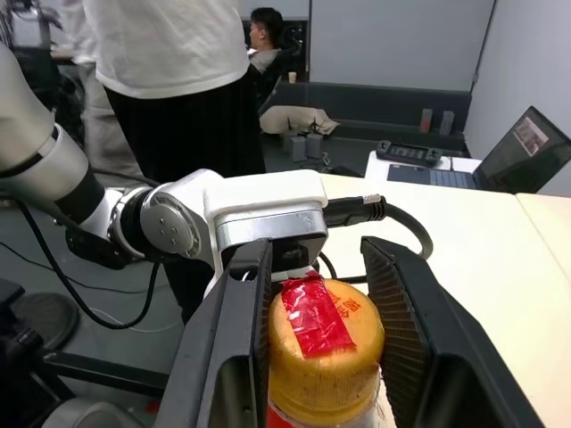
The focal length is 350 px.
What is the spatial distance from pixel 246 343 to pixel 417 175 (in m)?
1.09

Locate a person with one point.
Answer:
(169, 71)

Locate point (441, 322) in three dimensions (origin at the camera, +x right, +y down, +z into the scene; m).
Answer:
(0.030, 0.020, 0.064)

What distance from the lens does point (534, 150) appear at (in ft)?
2.97

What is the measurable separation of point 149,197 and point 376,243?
0.22 metres

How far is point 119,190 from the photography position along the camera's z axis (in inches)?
12.26

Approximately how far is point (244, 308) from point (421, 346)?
33 mm

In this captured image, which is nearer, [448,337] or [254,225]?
[448,337]

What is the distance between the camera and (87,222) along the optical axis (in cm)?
30.1

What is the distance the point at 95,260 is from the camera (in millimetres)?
322

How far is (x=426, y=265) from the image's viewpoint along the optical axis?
0.259 feet

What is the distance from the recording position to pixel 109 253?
12.21 inches

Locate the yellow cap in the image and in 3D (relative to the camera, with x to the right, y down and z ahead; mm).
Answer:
[326, 349], at (10, 29, 77)

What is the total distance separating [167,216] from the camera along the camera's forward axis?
0.26 meters

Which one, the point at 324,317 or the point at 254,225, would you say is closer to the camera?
the point at 324,317

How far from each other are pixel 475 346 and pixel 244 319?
0.04 metres

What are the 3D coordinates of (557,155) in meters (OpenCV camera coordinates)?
(0.665, -0.145, 0.837)

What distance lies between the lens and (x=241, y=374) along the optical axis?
0.06 metres

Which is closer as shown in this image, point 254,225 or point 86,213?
point 254,225
